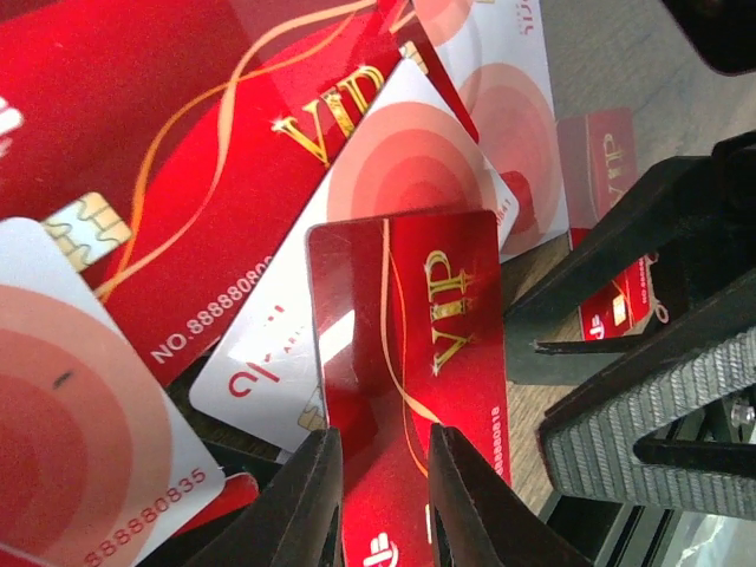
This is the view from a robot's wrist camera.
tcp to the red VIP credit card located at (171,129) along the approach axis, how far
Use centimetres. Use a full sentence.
Measured along the approach axis, the fingertips are short of the red VIP credit card located at (171,129) by 0.8 centimetres.
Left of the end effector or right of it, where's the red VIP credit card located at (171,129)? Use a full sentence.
To reach the red VIP credit card located at (171,129), the hand has to go left.
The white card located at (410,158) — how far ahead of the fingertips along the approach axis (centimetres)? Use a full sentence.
Projected onto the approach axis, the distance from the fingertips to the white card located at (410,158) comes to 3.7 centimetres.
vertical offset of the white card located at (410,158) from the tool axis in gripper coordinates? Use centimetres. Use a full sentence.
The up/down move of the end effector in its own frame that lines it up with the white card located at (410,158) is 5.4 centimetres up.
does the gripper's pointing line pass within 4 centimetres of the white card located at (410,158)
no
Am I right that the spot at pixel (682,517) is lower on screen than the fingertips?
Yes.
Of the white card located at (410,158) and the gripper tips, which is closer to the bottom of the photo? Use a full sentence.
The gripper tips are nearer the bottom of the photo than the white card located at (410,158).
